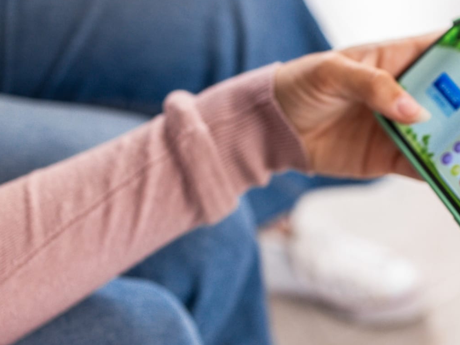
How wide do my fingers need to spread to hold the white sneaker at pixel [343, 275]? Give it in cm. Use a full sentence. Answer: The span of the white sneaker at pixel [343, 275] from edge to edge is 7.9 centimeters.
Camera-to-ribbed sweater cuff at pixel [234, 138] range? Give it in cm. Use a full sentence. Answer: The ribbed sweater cuff at pixel [234, 138] lies at roughly 52.9 centimeters from the camera.
Edge to edge, how wide is the ribbed sweater cuff at pixel [234, 138]? Give it in cm. Use a full sentence. Answer: The ribbed sweater cuff at pixel [234, 138] is roughly 9.9 centimeters across.
